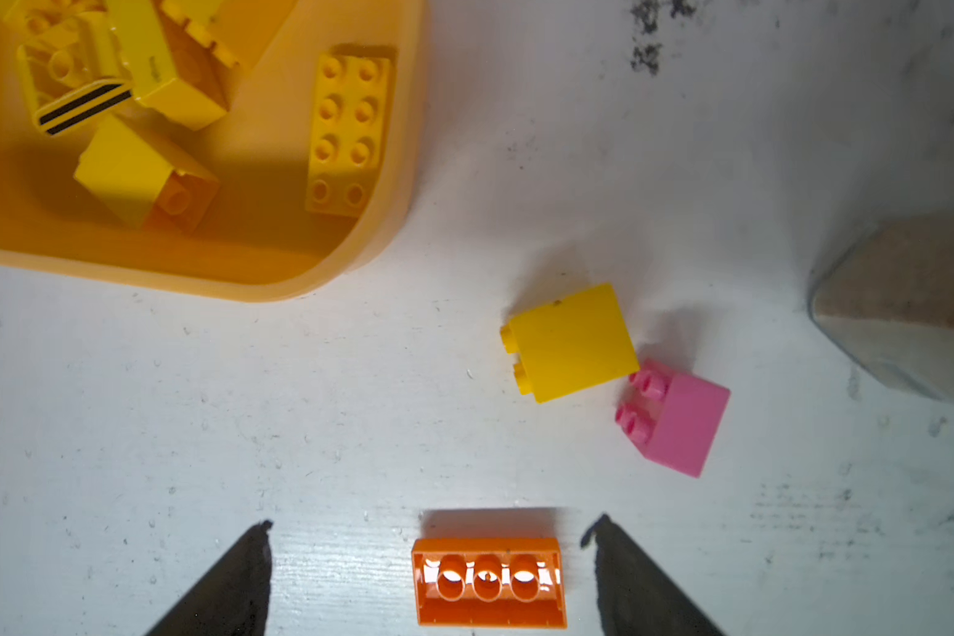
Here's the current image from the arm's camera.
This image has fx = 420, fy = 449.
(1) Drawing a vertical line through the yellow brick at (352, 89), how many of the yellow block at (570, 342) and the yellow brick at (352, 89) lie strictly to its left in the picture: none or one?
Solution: None
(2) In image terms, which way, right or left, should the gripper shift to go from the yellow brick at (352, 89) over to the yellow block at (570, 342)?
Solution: Right
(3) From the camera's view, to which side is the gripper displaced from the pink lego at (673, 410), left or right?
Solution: Left
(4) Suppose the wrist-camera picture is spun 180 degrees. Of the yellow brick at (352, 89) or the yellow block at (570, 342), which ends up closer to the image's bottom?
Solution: The yellow brick
